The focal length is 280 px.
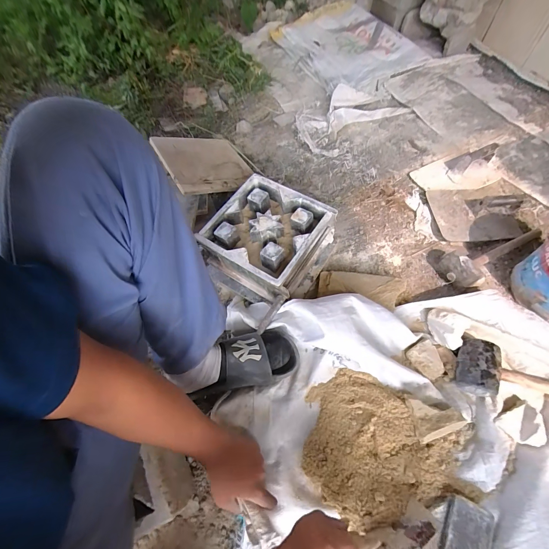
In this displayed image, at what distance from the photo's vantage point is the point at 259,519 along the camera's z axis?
0.447 m

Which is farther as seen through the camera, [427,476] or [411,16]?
[411,16]

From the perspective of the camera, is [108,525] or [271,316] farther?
[271,316]

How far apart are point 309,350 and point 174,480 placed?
1.089 ft

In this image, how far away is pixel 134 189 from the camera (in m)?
0.306

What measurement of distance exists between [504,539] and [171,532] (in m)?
0.544

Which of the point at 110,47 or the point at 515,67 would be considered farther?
the point at 515,67

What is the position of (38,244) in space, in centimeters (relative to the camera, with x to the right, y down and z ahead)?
(-22.4, -2.9, 27.0)

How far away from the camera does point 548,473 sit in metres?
0.468

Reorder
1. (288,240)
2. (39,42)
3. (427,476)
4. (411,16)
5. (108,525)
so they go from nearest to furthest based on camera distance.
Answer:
1. (108,525)
2. (427,476)
3. (288,240)
4. (39,42)
5. (411,16)

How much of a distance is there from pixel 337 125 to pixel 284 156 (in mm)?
220

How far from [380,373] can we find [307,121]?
0.829m

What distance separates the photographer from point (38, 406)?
231 millimetres

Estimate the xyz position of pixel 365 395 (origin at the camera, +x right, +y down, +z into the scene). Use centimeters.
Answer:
(18.2, 24.3, 57.1)

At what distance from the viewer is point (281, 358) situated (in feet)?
1.810

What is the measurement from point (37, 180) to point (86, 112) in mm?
76

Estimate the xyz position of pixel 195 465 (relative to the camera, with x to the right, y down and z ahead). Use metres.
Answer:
(-0.148, 0.357, 0.533)

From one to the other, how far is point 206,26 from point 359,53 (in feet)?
2.049

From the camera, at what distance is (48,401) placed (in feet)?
0.774

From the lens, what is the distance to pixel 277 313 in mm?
624

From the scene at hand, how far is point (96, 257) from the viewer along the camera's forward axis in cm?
30.0

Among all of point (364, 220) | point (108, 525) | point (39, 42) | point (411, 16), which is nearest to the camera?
point (108, 525)

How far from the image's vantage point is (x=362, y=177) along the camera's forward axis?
0.852 metres
